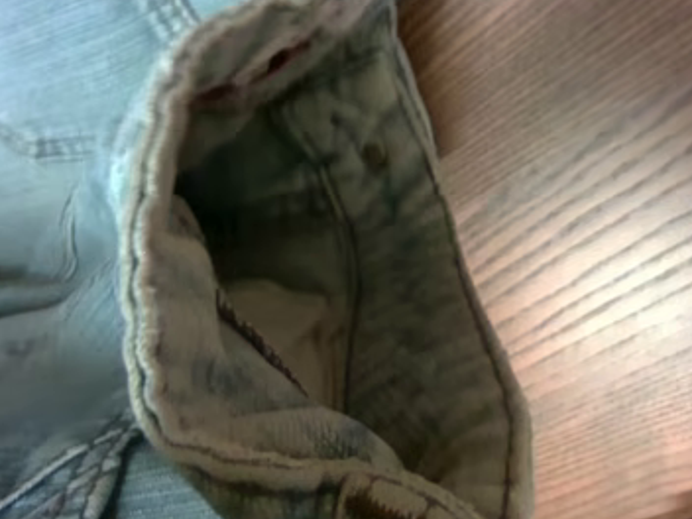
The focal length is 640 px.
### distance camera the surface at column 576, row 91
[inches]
Somewhere near 8.4 inches.

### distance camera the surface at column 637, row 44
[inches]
Somewhere near 7.9 inches.

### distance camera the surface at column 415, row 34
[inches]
Somewhere near 8.7 inches.

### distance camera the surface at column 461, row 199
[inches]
Somewhere near 9.7 inches.

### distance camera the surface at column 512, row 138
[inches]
Somewhere near 9.0 inches.

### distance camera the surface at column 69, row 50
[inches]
Somewhere near 10.2 inches.

